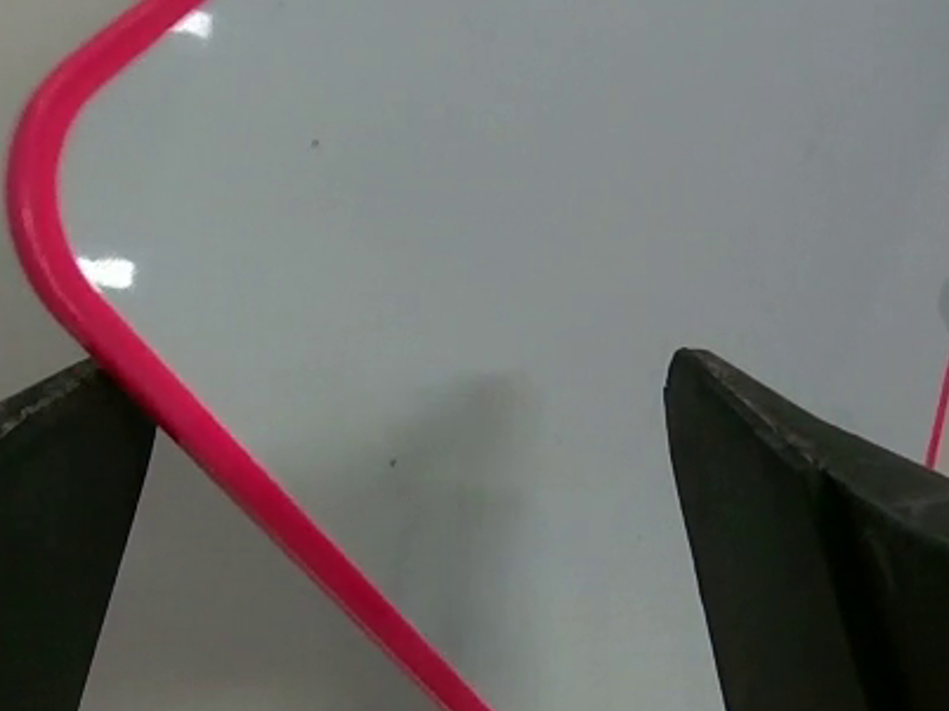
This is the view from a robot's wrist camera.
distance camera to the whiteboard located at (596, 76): 22cm.
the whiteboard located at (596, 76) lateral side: Right.
